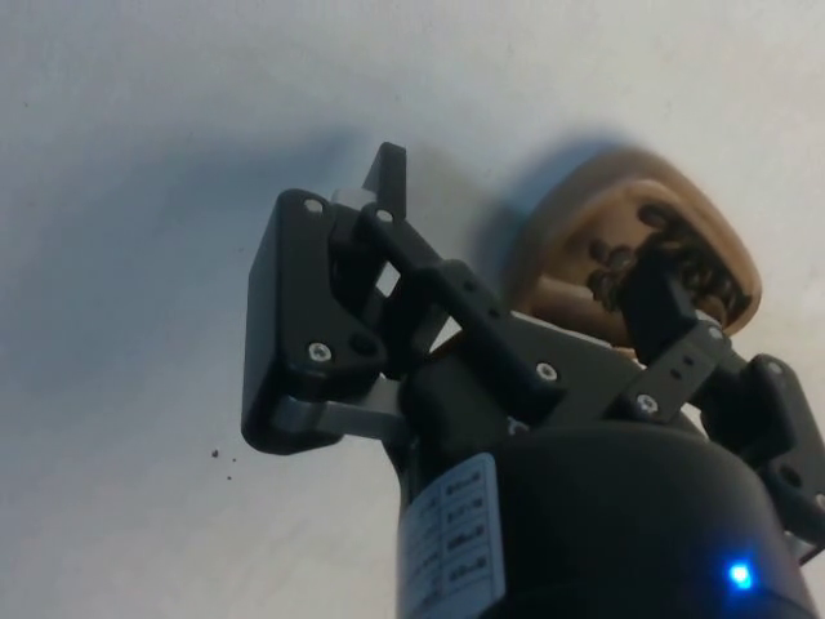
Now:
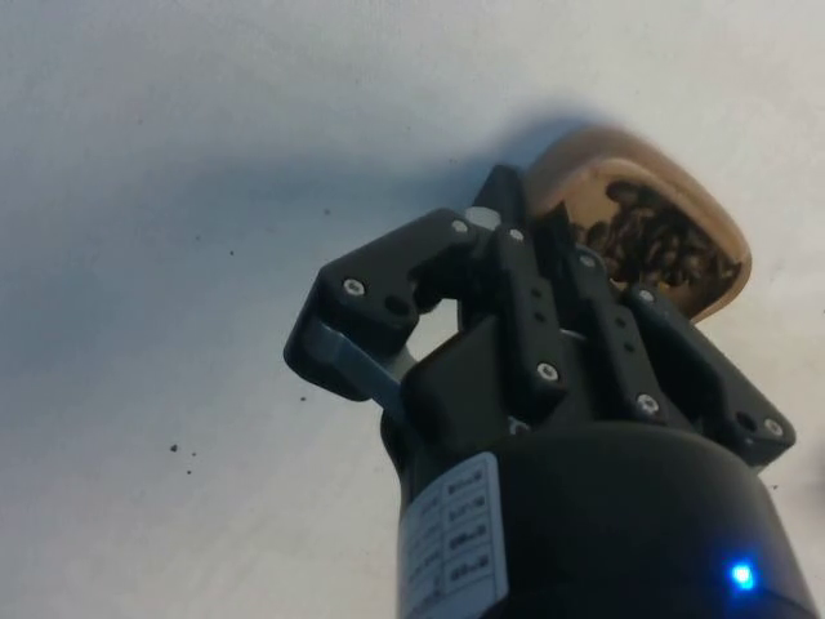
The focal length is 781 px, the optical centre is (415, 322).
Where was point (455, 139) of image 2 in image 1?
[489, 156]
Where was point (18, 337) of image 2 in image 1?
[69, 348]
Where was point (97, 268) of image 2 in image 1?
[144, 283]
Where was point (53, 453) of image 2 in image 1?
[100, 460]
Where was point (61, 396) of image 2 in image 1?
[108, 405]
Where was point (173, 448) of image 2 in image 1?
[214, 453]
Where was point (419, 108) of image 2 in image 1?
[454, 127]
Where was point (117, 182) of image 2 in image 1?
[165, 200]
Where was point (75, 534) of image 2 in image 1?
[120, 539]
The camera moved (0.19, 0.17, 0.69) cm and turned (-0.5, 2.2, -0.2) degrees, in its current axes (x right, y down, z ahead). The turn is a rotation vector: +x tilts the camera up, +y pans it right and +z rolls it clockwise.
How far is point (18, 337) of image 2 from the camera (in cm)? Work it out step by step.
Same point in image 1: (69, 348)
Lens distortion: small
Without the rotation = (69, 348) rotated by (0.5, -2.2, 0.2) degrees = (32, 340)
Disparity in x = 32 - 18 = 14 px
Pixels from centre = 32 - 415 = -383 px
Depth = (focal length * move right - pixels from centre * move ahead) / disparity = (781 * 0.19 - (-383) * 0.69) / 14 = (148.39 - (-264.27)) / 14 = 412.66 / 14 = 29.5 cm
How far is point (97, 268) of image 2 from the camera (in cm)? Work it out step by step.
Same point in image 1: (144, 283)
Lens distortion: small
Without the rotation = (144, 283) rotated by (0.5, -2.2, 0.2) degrees = (110, 275)
Disparity in x = 110 - 97 = 13 px
Pixels from centre = 110 - 415 = -305 px
Depth = (focal length * move right - pixels from centre * move ahead) / disparity = (781 * 0.19 - (-305) * 0.69) / 13 = (148.39 - (-210.45)) / 13 = 358.84 / 13 = 27.6 cm
